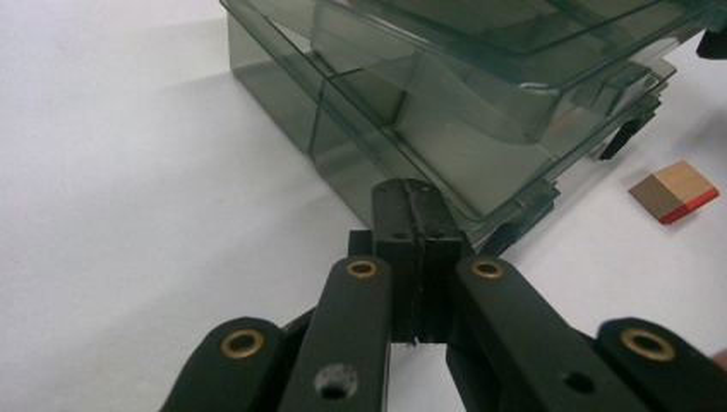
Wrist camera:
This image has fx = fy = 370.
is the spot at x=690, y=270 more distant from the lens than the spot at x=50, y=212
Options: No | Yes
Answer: Yes
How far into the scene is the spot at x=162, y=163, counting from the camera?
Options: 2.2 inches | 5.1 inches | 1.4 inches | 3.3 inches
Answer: 5.1 inches
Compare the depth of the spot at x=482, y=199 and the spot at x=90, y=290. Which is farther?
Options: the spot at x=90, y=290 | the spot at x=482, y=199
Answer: the spot at x=482, y=199
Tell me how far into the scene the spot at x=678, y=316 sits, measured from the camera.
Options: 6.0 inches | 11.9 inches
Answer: 6.0 inches
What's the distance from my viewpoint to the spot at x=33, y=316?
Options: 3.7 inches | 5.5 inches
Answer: 3.7 inches
